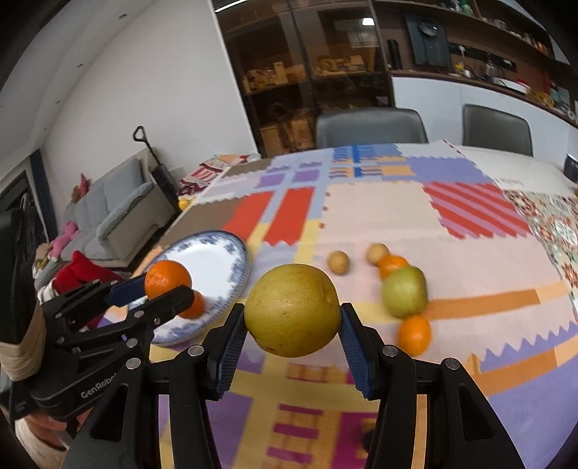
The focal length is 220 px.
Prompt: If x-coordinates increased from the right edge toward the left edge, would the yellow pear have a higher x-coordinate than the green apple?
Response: yes

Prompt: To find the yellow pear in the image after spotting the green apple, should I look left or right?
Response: left

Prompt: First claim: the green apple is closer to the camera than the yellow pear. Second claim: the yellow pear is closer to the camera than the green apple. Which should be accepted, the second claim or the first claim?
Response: the second claim

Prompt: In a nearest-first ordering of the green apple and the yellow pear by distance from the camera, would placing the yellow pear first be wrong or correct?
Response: correct

